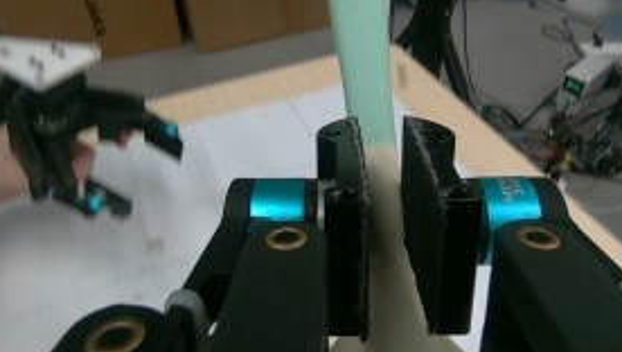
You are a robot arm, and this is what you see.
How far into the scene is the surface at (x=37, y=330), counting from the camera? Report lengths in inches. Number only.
16.6

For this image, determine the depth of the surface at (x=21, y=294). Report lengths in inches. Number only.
17.7

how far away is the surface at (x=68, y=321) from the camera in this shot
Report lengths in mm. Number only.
429

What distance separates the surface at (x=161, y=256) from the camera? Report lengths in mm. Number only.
474

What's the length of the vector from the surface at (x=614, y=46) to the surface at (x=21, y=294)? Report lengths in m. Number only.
2.131

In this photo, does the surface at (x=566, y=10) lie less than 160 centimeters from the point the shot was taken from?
no

